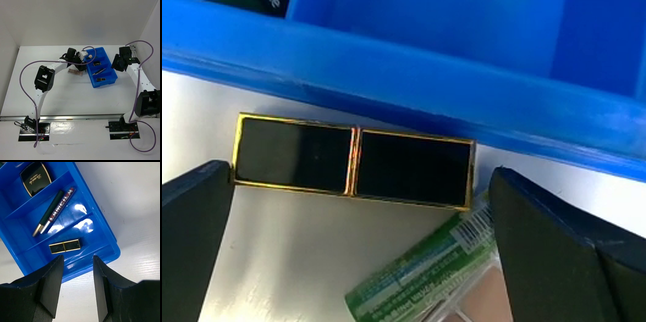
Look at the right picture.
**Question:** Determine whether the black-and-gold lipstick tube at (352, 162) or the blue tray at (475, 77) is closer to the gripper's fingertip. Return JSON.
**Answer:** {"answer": "black-and-gold lipstick tube"}

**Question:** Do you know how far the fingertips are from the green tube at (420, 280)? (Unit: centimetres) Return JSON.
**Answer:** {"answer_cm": 3.9}

